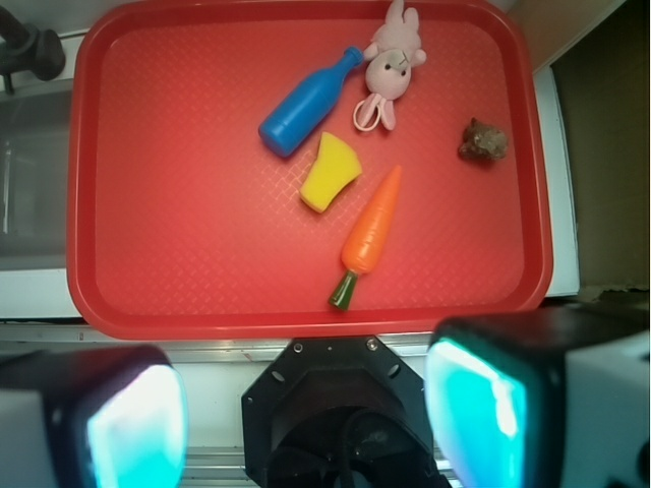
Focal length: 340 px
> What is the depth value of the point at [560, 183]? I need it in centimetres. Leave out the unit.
30.7
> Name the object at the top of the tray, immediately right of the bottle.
A pink bunny toy
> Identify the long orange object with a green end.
It is a toy carrot.
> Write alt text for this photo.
A red tray seen from above holds a few small toys and other objects, with gripper fingers at the bottom edge.
